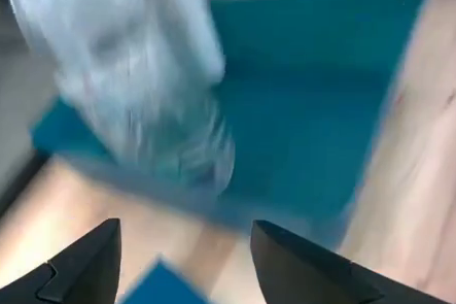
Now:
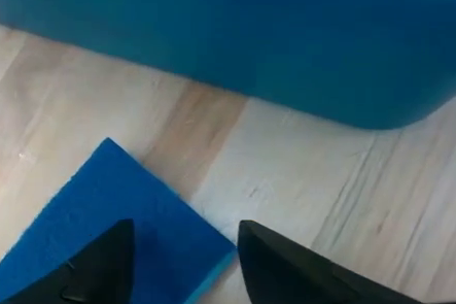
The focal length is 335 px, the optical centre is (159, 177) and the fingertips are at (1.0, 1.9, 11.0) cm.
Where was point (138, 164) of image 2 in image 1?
[177, 277]
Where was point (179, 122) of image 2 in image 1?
[201, 248]
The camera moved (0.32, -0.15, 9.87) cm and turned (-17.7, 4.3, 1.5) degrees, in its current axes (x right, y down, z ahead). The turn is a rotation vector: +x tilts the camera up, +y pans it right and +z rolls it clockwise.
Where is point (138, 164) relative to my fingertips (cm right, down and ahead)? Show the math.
Match in image 1: (177, 277)
Lens distortion: small, but there's too little parallax to triangulate reliably
Depth by eye ≈ 12.1 cm
Right of the camera = (x - centre x) · depth / focal length = (138 - 159) · 12.1 / 335 = -0.8 cm
Down from the camera = (y - centre y) · depth / focal length = (164 - 177) · 12.1 / 335 = -0.5 cm
Offset = (right, down, depth) - fingertips = (-0.8, -0.5, 12.1) - (1.0, 1.9, 11.0) = (-1.8, -2.4, 1.1) cm
Between the fingers? no
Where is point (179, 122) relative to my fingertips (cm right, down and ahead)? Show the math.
Match in image 1: (201, 248)
Lens distortion: small
Without the rotation = (201, 248) rotated by (17.7, -4.3, -1.5) degrees = (175, 142)
Disparity in y = 142 - 122 = 20 px
Pixels from centre = 142 - 177 = -35 px
Depth = (focal length · move down - pixels from centre · move ahead) / disparity = (335 · (-0.15) - (-35) · 9.87) / 20 = (-50.25 - (-345.45)) / 20 = 295.2 / 20 = 14.8 cm
Right of the camera = (x - centre x) · depth / focal length = (179 - 159) · 14.8 / 335 = 0.9 cm
Down from the camera = (y - centre y) · depth / focal length = (122 - 177) · 14.8 / 335 = -2.4 cm
Offset = (right, down, depth) - fingertips = (0.9, -2.4, 14.8) - (1.0, 1.9, 11.0) = (-0.1, -4.3, 3.8) cm
Between the fingers? no
